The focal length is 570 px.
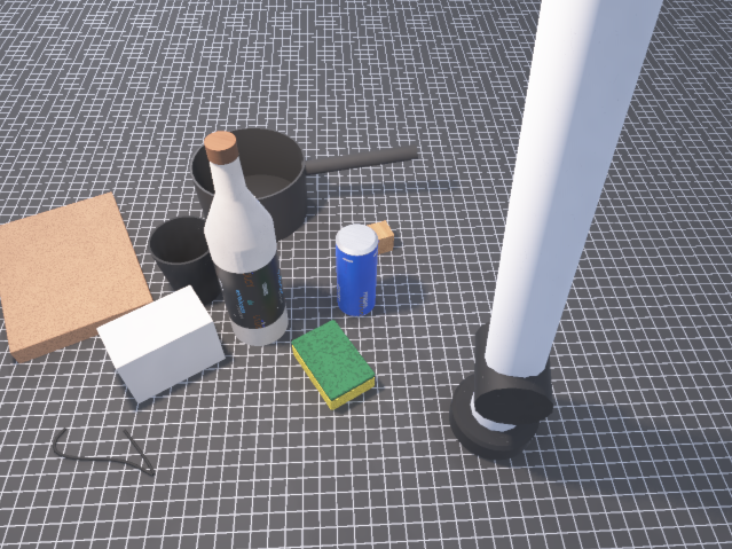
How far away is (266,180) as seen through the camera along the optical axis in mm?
960

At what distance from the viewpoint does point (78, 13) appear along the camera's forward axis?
132.7 cm

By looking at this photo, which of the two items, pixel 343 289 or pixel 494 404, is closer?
pixel 494 404

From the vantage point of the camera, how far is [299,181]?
0.83m

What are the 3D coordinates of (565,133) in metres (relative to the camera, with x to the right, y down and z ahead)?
(0.118, -0.084, 0.342)

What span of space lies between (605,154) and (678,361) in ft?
1.68

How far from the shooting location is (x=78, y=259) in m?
0.81

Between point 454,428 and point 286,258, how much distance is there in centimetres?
35.7

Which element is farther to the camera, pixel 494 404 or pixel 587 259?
pixel 587 259

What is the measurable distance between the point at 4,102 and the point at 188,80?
346 millimetres

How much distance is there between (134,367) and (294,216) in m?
0.33

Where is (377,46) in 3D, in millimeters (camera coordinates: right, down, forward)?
(24, -494, 1255)

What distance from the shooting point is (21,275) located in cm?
78.8

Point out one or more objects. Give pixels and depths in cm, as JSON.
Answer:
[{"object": "box", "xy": [65, 275], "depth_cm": 78.9}, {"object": "sponge", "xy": [333, 365], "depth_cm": 70.1}, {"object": "can", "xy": [356, 269], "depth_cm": 70.6}]

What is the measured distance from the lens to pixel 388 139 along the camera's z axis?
1.04 metres

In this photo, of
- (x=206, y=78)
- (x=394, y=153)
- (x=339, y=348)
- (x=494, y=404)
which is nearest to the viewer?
(x=494, y=404)

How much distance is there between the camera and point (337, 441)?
668 millimetres

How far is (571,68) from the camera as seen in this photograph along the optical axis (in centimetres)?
31.3
